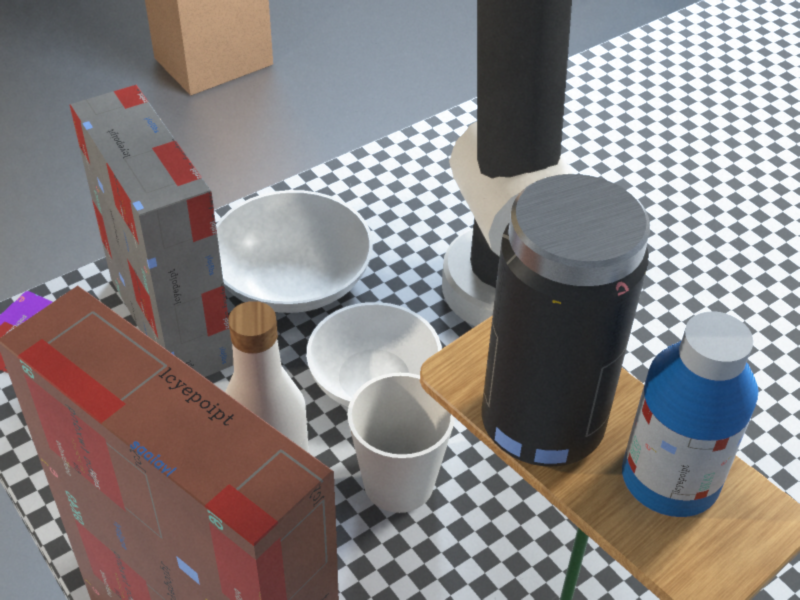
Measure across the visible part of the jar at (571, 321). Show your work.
Real span ~ 6.5 cm
Endpoints: (494, 303), (629, 336)
Span in pixels = sqrt((629 - 494)**2 + (336 - 303)**2) = 139 px
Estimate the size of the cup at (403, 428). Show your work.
Real span ~ 10.8 cm
Endpoints: (390, 373), (422, 504)
Span in pixels = sqrt((422 - 390)**2 + (504 - 373)**2) = 135 px
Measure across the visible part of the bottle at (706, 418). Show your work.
Real span ~ 4.9 cm
Endpoints: (641, 394), (744, 432)
Span in pixels = sqrt((744 - 641)**2 + (432 - 394)**2) = 110 px
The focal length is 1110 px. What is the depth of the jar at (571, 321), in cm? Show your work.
Depth = focal length * real span / span in pixels = 1110 * 6.5 / 139 = 51.9 cm
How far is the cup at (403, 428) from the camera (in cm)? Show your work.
Depth = focal length * real span / span in pixels = 1110 * 10.8 / 135 = 88.8 cm
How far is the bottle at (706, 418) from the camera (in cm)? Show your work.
Depth = focal length * real span / span in pixels = 1110 * 4.9 / 110 = 49.4 cm
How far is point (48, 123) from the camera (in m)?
2.210
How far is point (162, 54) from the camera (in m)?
2.314
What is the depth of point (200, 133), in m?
2.198
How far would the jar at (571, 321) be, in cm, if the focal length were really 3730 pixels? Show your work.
Depth = focal length * real span / span in pixels = 3730 * 6.5 / 139 = 174.4 cm
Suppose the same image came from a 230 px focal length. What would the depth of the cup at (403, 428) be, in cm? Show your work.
Depth = focal length * real span / span in pixels = 230 * 10.8 / 135 = 18.4 cm
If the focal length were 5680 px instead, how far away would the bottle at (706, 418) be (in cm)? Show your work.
Depth = focal length * real span / span in pixels = 5680 * 4.9 / 110 = 253.0 cm
